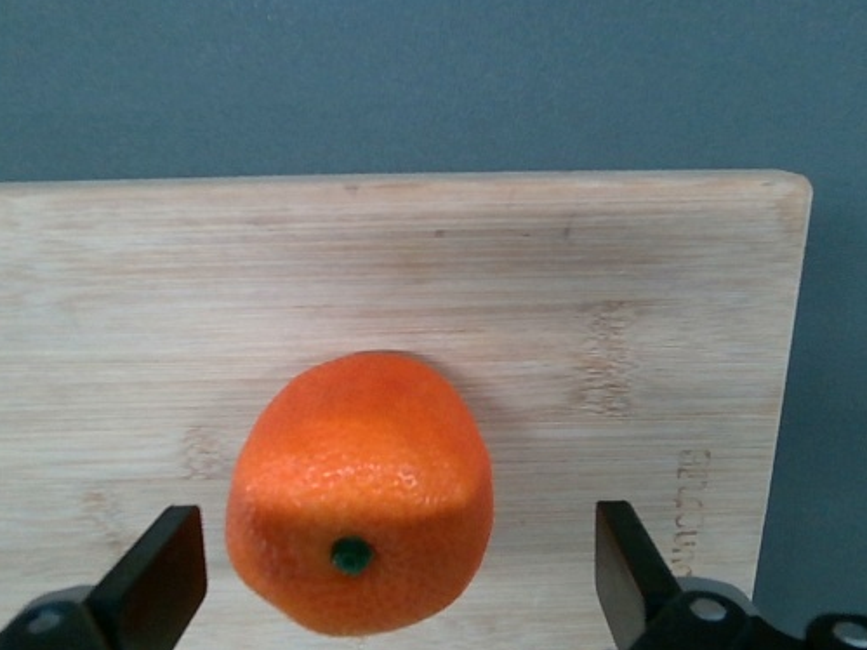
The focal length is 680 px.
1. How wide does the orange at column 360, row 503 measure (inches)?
2.6in
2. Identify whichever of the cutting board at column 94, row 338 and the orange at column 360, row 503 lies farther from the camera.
the cutting board
